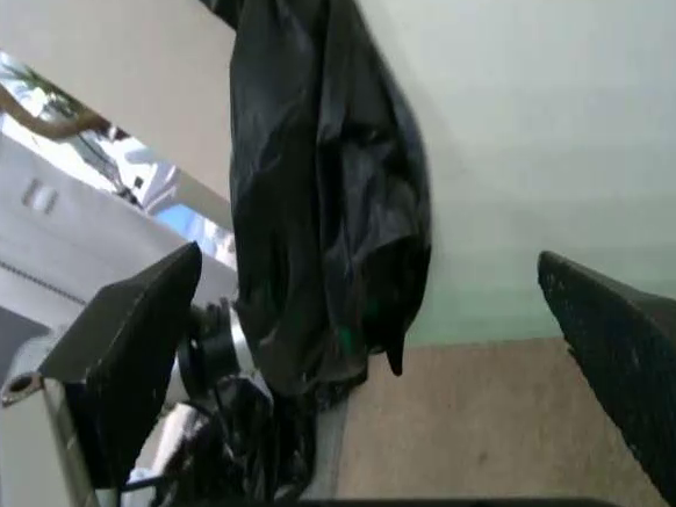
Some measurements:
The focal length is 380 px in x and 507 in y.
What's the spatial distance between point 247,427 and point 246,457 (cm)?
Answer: 5.9 cm
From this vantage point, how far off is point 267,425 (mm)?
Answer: 944 mm
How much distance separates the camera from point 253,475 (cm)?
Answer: 94.3 cm
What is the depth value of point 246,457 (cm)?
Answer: 94.6 cm
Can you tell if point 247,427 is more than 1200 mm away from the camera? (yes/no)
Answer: no
